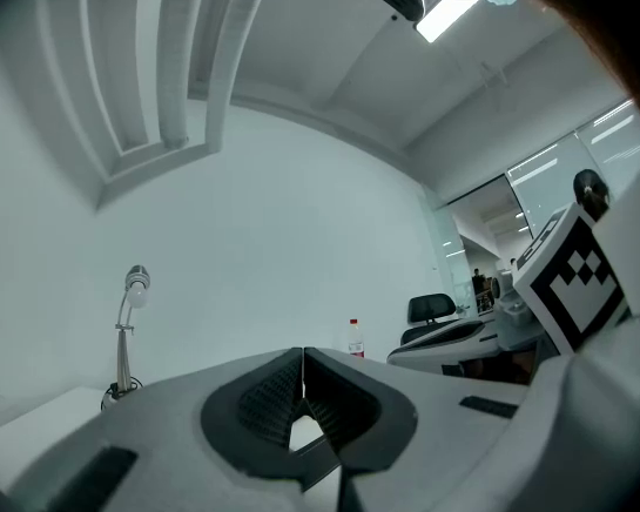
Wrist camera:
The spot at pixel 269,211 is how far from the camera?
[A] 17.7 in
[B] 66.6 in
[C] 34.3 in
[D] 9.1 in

C

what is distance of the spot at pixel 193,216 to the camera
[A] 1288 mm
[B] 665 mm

B

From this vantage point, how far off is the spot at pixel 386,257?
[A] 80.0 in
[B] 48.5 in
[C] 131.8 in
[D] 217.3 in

B

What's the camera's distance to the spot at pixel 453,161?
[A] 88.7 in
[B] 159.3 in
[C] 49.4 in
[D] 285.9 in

A

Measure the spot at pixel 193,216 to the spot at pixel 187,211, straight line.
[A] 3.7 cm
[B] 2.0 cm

A

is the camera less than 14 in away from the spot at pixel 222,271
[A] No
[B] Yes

A

